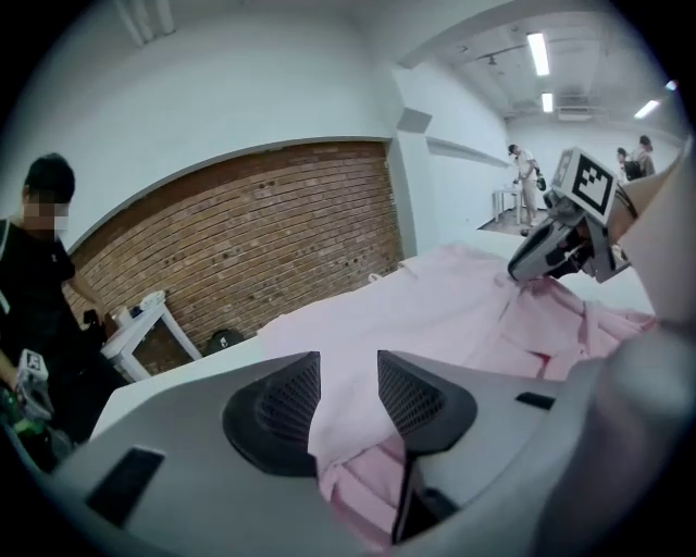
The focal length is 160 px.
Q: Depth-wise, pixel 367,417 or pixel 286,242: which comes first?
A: pixel 367,417
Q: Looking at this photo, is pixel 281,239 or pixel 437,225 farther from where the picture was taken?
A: pixel 437,225
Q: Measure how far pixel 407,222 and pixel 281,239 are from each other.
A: about 1.16m
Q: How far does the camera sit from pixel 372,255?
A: about 1.54m
